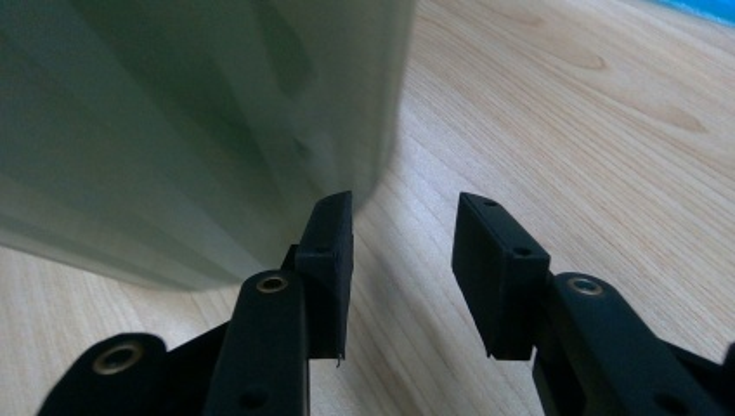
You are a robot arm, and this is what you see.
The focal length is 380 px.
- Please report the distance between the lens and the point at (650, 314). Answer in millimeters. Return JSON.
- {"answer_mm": 129}
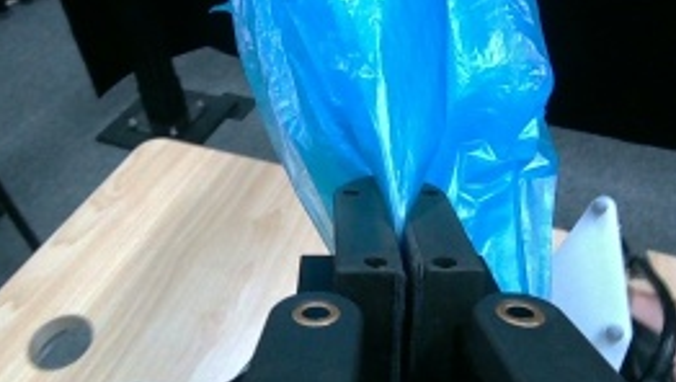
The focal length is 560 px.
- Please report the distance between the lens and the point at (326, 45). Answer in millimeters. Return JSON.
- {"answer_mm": 115}
